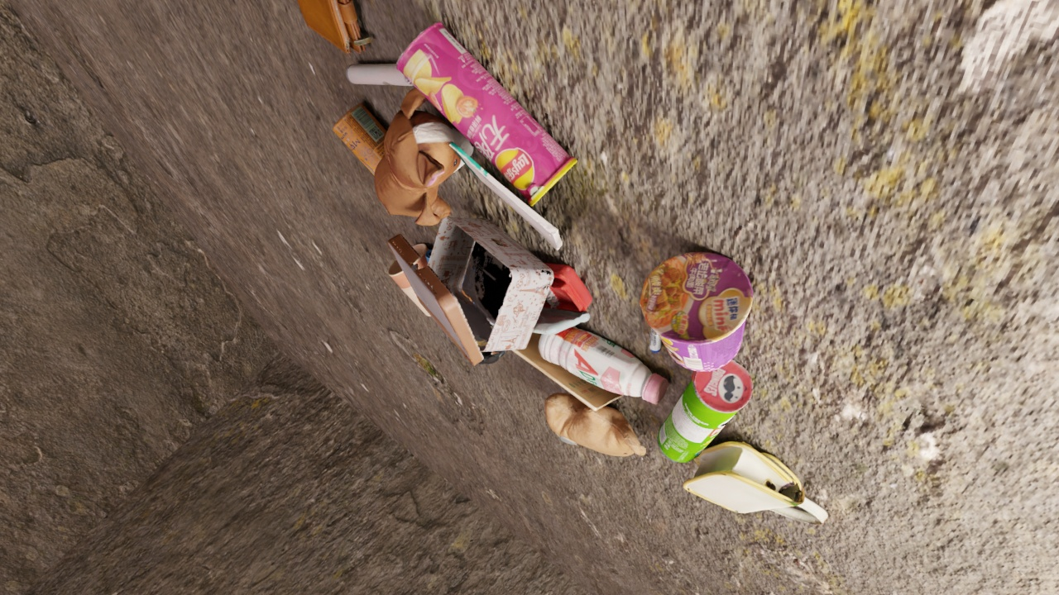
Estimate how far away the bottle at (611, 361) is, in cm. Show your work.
Edges: (542, 334), (664, 394)
True size across the view ≈ 19.9 cm
Apparent size = √((664 - 542)² + (394 - 334)²) = 136 px
Focal length ≈ 760 px
Distance = focal length × true size / apparent size = 760 × 19.9 / 136 = 111.2 cm
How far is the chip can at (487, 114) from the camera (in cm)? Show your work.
Edges: (413, 40), (554, 184)
True size across the view ≈ 22.0 cm
Apparent size = √((554 - 413)² + (184 - 40)²) = 202 px
Distance = focal length × true size / apparent size = 760 × 22.0 / 202 = 82.8 cm
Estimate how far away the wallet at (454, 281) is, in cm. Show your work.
Edges: (465, 244), (465, 307)
True size across the view ≈ 10.4 cm
Apparent size = 307 - 244 = 63 px
Distance = focal length × true size / apparent size = 760 × 10.4 / 63 = 125.5 cm
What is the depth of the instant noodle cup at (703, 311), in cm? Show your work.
Edges: (698, 251), (698, 371)
True size across the view ≈ 12.8 cm
Apparent size = 371 - 251 = 120 px
Distance = focal length × true size / apparent size = 760 × 12.8 / 120 = 81.1 cm
